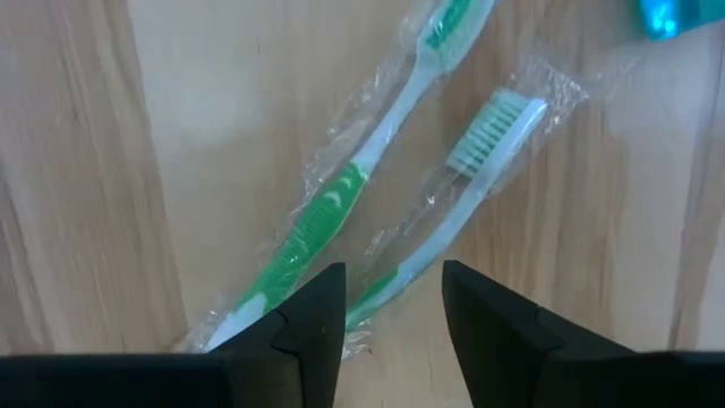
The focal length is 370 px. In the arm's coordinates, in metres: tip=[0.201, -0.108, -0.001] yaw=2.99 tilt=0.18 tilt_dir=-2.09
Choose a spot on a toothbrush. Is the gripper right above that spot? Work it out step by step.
Toothbrush: pixel (510, 117)
Spot straight below the gripper: (392, 257)
Offset right in the image ≈ 0.034 m
Offset up in the image ≈ 0.046 m
Image right, in the arm's axes = (cos(yaw), sin(yaw)) = (cos(2.99), sin(2.99)) = (-0.989, 0.151)
Image up, in the arm's axes = (-sin(yaw), cos(yaw)) = (-0.151, -0.989)
Move = offset right × image right + offset up × image up = 0.034 × (-0.989, 0.151) + 0.046 × (-0.151, -0.989) = (-0.041, -0.040) m
New position = tip + move = (0.201, -0.108) + (-0.041, -0.040) = (0.160, -0.148) m
Distance to move = √((-0.041)² + (-0.040)²) = 0.057 m
Lined up (within 0.02 m)? 0.057 ≥ 0.02, so no
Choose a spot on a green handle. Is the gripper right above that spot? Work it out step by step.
Green handle: pixel (321, 221)
Spot straight below the gripper: (392, 257)
Offset right in the image ≈ -0.023 m
Offset up in the image ≈ 0.015 m
Image right, in the arm's axes = (cos(yaw), sin(yaw)) = (cos(2.99), sin(2.99)) = (-0.989, 0.151)
Image up, in the arm's axes = (-sin(yaw), cos(yaw)) = (-0.151, -0.989)
Move = offset right × image right + offset up × image up = -0.023 × (-0.989, 0.151) + 0.015 × (-0.151, -0.989) = (0.020, -0.018) m
New position = tip + move = (0.201, -0.108) + (0.020, -0.018) = (0.221, -0.126) m
Distance to move = √(0.020² + (-0.018)²) = 0.027 m
Lined up (within 0.02 m)? 0.027 ≥ 0.02, so no
